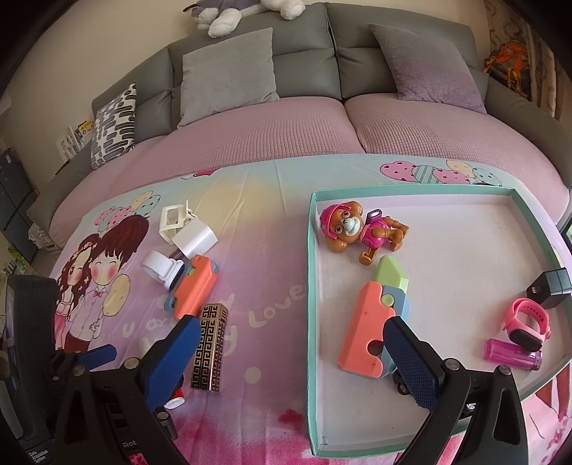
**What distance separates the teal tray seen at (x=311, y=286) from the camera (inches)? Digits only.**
6.5

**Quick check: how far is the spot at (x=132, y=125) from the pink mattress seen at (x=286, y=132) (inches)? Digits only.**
36.7

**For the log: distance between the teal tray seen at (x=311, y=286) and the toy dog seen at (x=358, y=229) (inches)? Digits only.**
2.6

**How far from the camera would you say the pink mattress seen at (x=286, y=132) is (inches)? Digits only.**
17.1

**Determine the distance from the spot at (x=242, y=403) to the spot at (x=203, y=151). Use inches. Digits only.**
20.1

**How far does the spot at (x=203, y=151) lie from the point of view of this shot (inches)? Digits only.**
18.1

